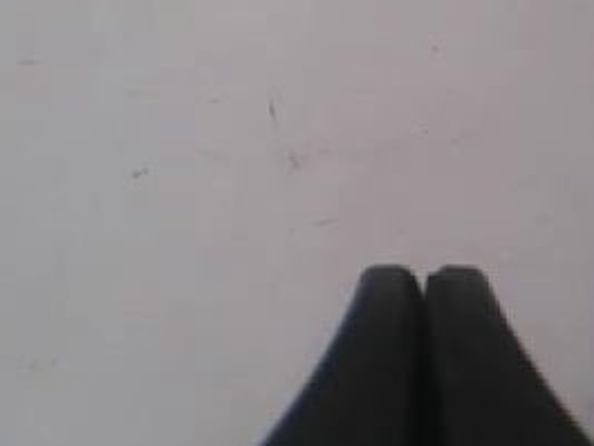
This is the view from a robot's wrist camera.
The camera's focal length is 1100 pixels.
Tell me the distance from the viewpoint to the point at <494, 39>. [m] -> 0.281 m
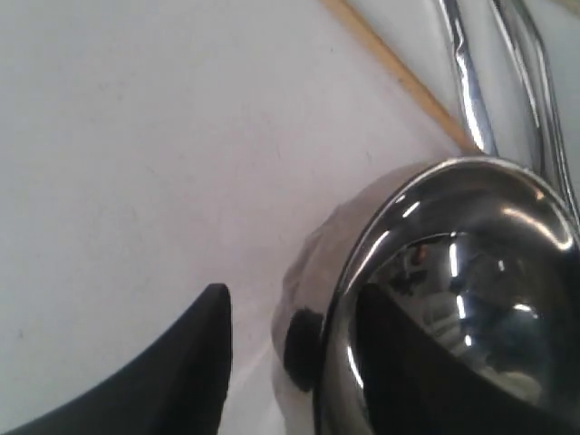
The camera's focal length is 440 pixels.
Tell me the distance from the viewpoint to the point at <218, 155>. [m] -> 0.156 m
